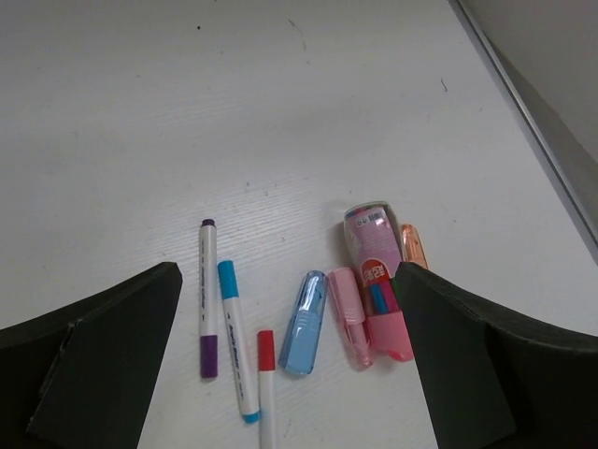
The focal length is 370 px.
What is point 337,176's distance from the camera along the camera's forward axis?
360 millimetres

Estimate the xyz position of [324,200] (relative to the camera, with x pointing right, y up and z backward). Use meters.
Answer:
(0.022, 0.027, -0.347)

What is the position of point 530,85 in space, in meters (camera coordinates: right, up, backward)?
(0.332, 0.209, -0.526)

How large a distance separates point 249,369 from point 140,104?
0.793ft

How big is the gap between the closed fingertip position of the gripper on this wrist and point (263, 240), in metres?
0.168

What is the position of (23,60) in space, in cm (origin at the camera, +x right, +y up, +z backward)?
(-22.9, 13.9, -29.8)

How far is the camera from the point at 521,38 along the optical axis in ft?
1.703

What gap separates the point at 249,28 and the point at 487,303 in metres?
0.382

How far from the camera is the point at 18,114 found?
0.283 metres

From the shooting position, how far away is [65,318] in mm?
88

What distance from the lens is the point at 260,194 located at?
328mm

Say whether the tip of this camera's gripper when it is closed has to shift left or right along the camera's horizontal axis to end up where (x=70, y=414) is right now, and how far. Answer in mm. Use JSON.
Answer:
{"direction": "left", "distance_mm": 46}

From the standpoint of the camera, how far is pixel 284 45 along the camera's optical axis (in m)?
0.390

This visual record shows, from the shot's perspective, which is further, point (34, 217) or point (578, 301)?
point (578, 301)

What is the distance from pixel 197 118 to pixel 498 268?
343mm

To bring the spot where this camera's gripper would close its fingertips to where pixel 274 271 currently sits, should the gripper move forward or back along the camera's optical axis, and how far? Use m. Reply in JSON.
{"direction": "forward", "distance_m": 0.160}

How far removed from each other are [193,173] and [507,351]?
286 mm

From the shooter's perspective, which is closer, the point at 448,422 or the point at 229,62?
the point at 448,422

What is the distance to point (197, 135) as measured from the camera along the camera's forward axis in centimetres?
32.6

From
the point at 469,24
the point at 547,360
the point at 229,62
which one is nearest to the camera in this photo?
the point at 547,360

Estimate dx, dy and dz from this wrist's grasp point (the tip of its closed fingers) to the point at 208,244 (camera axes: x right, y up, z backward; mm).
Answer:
(-69, 4, -145)

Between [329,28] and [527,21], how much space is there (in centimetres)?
30.5

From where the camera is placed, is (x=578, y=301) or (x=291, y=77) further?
(x=578, y=301)

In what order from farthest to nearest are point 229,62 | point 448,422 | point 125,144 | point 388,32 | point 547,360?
1. point 388,32
2. point 229,62
3. point 125,144
4. point 448,422
5. point 547,360

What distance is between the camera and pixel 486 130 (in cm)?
45.1

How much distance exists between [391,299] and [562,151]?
0.400m

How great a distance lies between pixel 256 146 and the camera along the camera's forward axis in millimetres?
341
